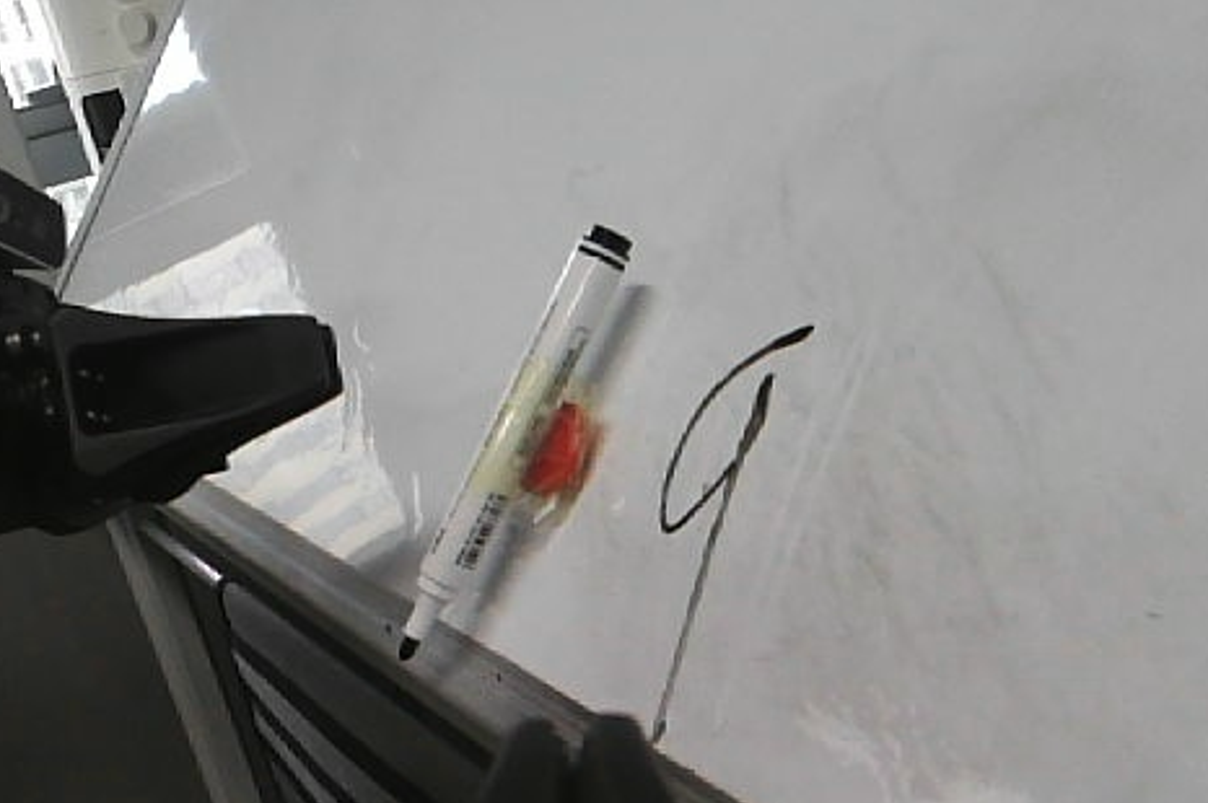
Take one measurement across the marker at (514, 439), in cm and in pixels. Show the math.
Actual size ≈ 13.6 cm
Edge pixels: (410, 657), (614, 231)
Size in pixels = √((614 - 410)² + (657 - 231)²) = 472 px
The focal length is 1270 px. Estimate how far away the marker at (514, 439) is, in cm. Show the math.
Distance = focal length × actual size / size in pixels = 1270 × 13.6 / 472 = 36.6 cm
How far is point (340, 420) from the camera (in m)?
0.50
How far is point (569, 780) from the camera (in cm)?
10.2
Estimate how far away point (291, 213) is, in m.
0.60
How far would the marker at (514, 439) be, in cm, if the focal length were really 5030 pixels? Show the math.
Distance = focal length × actual size / size in pixels = 5030 × 13.6 / 472 = 144.9 cm
